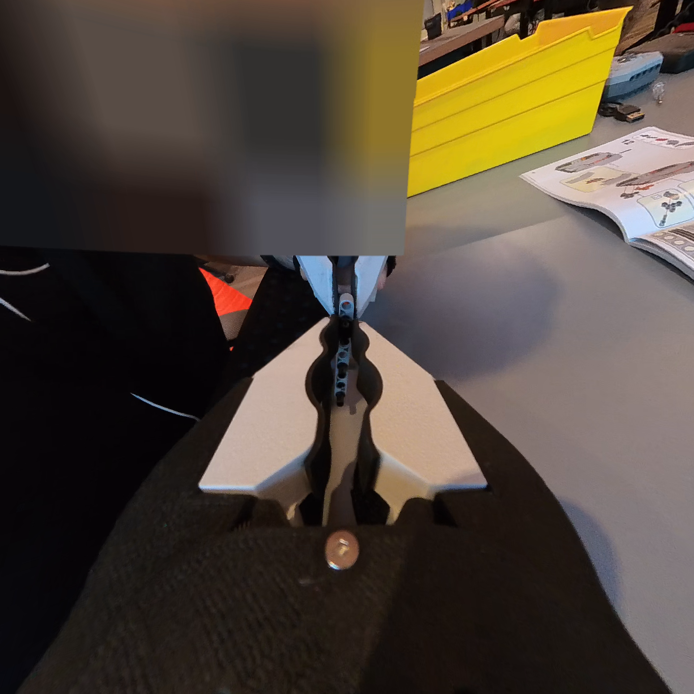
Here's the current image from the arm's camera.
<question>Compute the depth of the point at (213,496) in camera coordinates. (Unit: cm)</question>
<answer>Roughly 6.3 cm.</answer>
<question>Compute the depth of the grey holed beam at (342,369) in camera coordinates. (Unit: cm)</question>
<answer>Roughly 15.8 cm.</answer>
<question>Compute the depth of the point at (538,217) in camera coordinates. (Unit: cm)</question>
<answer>Roughly 27.5 cm.</answer>
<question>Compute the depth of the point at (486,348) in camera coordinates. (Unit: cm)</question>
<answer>Roughly 19.5 cm.</answer>
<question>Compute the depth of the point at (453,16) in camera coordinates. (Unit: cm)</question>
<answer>Roughly 467.0 cm.</answer>
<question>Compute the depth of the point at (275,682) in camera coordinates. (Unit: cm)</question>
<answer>Roughly 3.8 cm.</answer>
